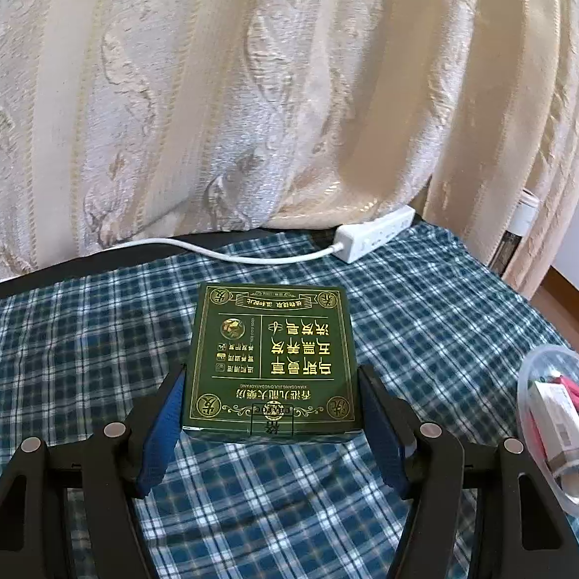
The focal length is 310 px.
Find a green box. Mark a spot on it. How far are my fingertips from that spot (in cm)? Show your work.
Where the fingertips would meet: pixel (270, 367), depth ≈ 13.1 cm
Green box: pixel (271, 365), depth ≈ 11.2 cm
Ahead = object depth - fingertip depth = 11.2 - 13.1 = -1.9 cm
Right of the fingertips ≈ 0.0 cm
Down from the fingertips ≈ -0.6 cm
Straight-line distance = √(ahead² + right² + down²) = √((-1.9)² + 0.0² + (-0.6)²) = 2.0 cm
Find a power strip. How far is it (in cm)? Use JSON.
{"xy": [357, 239], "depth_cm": 37.6}
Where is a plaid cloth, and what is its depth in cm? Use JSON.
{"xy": [56, 363], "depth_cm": 23.6}
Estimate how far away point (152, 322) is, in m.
0.29
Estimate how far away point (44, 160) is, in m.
0.25
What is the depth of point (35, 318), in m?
0.27
